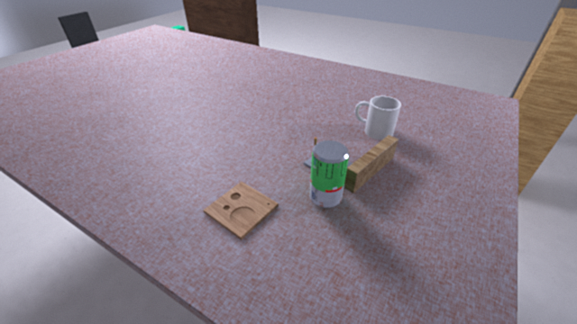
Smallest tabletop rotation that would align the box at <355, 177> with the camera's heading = 45°
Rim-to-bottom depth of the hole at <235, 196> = 6 mm
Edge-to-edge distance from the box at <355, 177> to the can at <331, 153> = 15 mm
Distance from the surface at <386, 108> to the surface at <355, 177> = 289 mm
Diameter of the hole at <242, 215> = 47 mm
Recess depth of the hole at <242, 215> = 4 mm
